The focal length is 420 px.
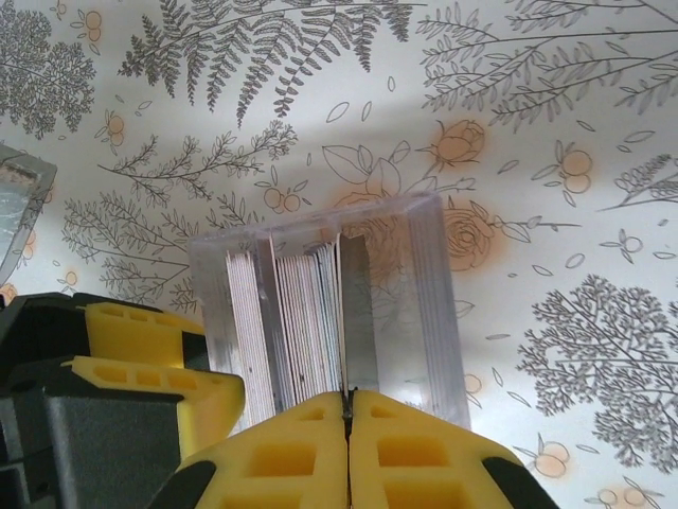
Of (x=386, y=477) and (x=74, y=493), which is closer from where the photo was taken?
(x=386, y=477)

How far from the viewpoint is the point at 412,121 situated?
17.6 cm

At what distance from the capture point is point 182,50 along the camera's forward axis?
21.0 centimetres

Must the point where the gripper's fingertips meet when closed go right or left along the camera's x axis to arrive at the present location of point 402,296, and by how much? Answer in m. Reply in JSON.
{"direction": "right", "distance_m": 0.024}

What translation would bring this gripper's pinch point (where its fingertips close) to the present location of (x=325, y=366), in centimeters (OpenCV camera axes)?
(-0.7, 0.2, 4.7)

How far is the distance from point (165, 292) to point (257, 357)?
0.299ft

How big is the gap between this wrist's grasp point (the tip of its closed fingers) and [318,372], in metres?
0.051

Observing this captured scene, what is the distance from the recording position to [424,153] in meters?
0.175

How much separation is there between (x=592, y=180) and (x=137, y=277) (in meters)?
0.225

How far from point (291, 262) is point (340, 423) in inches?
3.10

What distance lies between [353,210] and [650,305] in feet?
0.397

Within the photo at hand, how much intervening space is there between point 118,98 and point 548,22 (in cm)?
21.3

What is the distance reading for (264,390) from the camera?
6.25 inches

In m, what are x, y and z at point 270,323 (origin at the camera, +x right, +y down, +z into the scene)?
(-0.026, 0.026, 0.153)

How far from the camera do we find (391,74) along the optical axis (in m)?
0.178

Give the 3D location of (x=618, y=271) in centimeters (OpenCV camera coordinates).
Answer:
(10.5, 0.7, 15.5)

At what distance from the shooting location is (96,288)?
0.238 m

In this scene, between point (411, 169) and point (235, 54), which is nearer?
point (411, 169)

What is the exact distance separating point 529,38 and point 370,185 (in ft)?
0.277

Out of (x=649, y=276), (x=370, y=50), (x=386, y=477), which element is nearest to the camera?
(x=386, y=477)

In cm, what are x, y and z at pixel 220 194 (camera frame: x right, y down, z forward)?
(-6.1, -3.0, 20.8)

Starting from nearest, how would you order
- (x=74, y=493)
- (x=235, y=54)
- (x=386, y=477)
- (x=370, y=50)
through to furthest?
(x=386, y=477)
(x=74, y=493)
(x=370, y=50)
(x=235, y=54)

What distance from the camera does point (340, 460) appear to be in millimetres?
62

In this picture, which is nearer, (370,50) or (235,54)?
(370,50)

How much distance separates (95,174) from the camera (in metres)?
0.233

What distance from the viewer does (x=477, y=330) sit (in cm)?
17.3

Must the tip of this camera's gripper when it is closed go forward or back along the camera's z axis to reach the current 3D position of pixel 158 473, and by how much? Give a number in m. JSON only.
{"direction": "forward", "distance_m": 0.038}
